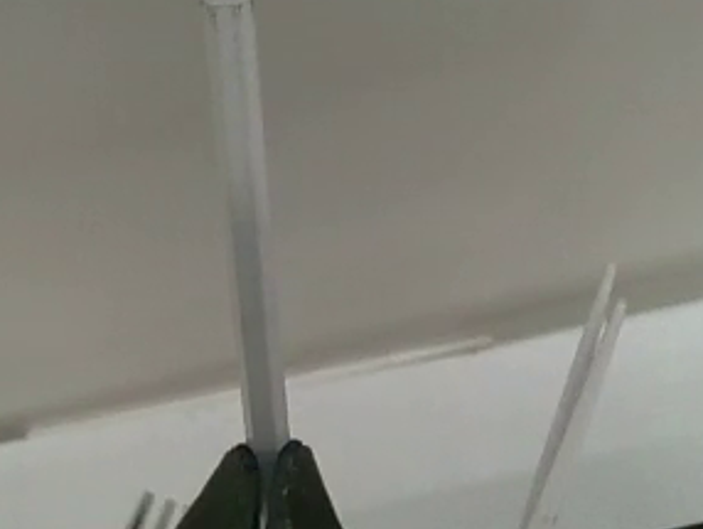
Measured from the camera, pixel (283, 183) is 0.360 m away.
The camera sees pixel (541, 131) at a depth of 0.358 m.
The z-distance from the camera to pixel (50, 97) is 0.314 m.
